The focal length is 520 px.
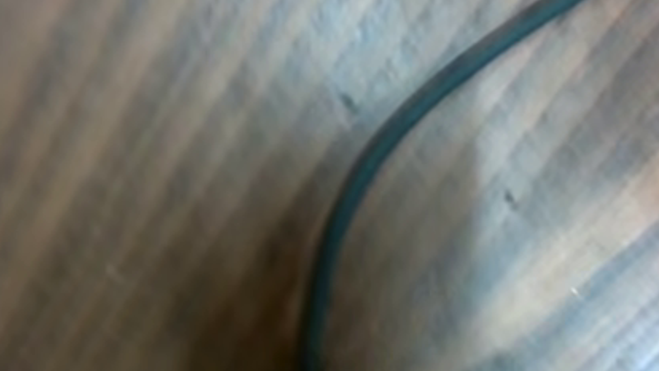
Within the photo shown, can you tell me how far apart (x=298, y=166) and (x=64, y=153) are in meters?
0.04

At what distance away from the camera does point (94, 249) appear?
9.8 centimetres

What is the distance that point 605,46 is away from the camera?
0.09 meters

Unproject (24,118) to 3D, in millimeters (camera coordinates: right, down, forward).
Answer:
(-58, -13, 98)

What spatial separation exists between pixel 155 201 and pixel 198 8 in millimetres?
36

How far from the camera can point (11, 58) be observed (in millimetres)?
98

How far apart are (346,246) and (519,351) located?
0.04 m

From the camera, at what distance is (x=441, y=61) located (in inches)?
3.71

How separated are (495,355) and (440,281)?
18 mm

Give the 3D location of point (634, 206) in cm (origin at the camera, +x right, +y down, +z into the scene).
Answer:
(5.4, 0.4, 9.3)

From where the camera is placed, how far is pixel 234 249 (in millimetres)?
96

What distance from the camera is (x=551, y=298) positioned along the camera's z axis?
0.308 ft

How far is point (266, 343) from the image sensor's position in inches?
3.79

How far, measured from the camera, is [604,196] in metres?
0.09

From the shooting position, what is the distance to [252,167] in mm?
96

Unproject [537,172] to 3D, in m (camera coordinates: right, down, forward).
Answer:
(0.037, -0.002, 0.094)

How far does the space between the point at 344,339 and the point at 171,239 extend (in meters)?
0.04

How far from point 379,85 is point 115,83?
0.05m
